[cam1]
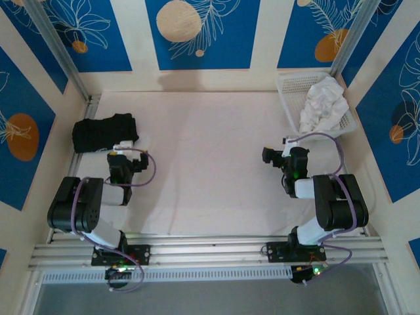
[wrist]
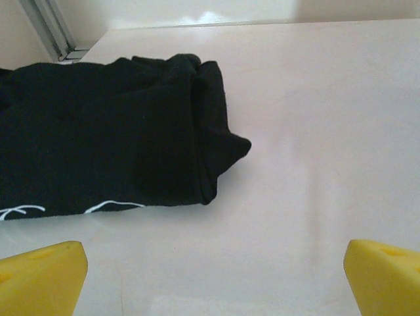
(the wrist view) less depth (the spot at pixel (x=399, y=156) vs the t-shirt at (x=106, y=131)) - the t-shirt at (x=106, y=131)
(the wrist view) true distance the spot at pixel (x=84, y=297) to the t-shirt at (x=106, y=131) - 101mm
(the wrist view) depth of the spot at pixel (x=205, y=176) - 166mm
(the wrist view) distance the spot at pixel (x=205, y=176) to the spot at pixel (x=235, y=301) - 73mm
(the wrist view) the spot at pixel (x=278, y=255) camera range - 158mm
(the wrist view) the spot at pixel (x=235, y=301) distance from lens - 143mm
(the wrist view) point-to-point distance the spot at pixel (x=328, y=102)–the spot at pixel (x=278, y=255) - 169mm
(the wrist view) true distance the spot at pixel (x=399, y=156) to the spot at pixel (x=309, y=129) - 72mm
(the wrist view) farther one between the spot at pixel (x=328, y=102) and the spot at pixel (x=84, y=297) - the spot at pixel (x=328, y=102)
